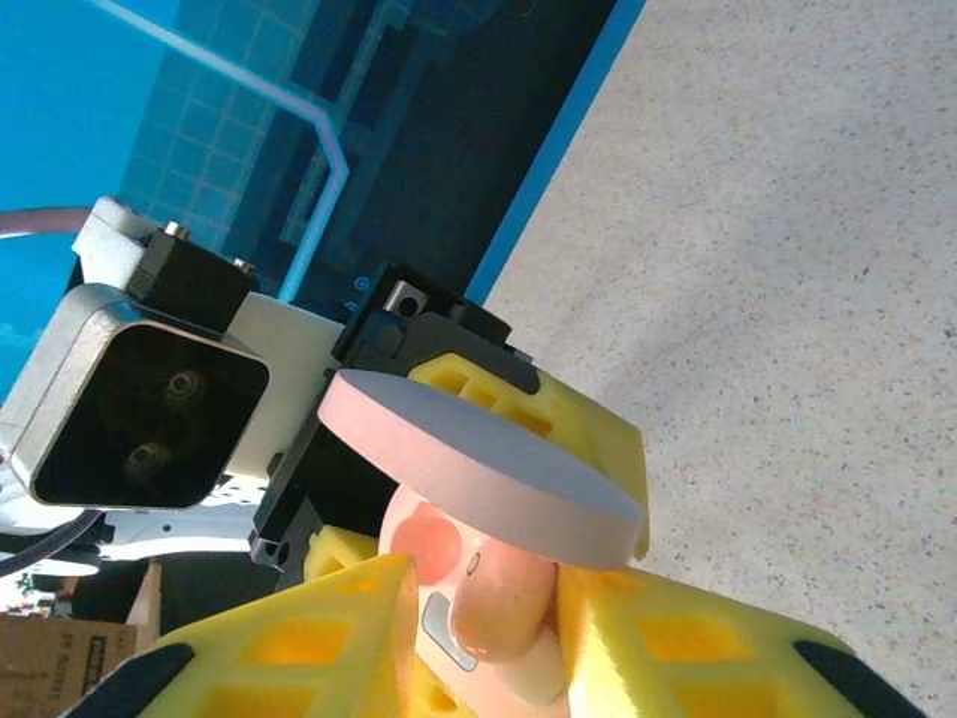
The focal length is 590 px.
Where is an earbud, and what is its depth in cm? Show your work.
Location: (506, 587)
Edge pixels: (457, 588), (542, 621)
Apparent size = sqrt((542 - 457)**2 + (621 - 588)**2) = 91 px
Real size ~ 1.5 cm
Depth = focal length * real size / apparent size = 590 * 1.5 / 91 = 9.7 cm
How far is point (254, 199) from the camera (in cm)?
65.9
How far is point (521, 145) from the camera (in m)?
0.746
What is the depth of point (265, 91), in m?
0.615
